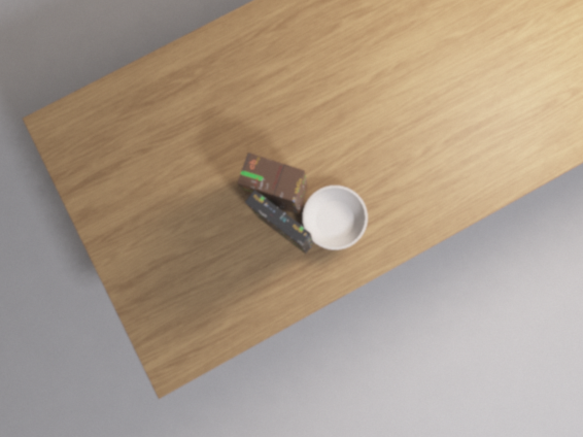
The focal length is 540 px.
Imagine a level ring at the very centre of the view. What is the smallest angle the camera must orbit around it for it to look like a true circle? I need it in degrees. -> approximately 9 degrees
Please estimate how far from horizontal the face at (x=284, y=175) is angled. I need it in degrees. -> approximately 0 degrees
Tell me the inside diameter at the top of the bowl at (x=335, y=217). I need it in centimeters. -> approximately 13.1 cm
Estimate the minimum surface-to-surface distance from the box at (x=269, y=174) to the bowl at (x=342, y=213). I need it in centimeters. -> approximately 1.1 cm
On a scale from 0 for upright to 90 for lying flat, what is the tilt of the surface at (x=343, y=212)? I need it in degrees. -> approximately 90 degrees
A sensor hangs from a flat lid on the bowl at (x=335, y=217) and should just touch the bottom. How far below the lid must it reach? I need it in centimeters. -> approximately 3.7 cm
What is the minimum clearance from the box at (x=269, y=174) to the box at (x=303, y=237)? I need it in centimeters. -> approximately 0.8 cm
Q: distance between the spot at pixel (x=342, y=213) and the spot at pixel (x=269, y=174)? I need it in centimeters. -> approximately 22.6 cm
